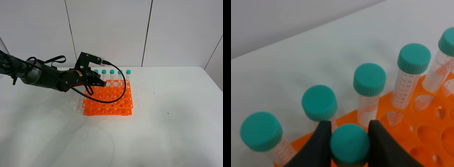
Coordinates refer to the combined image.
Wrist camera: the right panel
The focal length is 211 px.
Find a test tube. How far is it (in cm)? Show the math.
Pixel: (349, 145)
Edge pixels: (329, 145), (369, 145)
Apparent span = 369 - 329 = 40 px
Actual span ≈ 1.9 cm
Distance = focal length * actual span / apparent span = 211 * 1.9 / 40 = 10.0 cm
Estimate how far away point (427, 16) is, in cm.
34.5
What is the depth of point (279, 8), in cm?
29.3
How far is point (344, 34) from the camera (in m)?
0.327
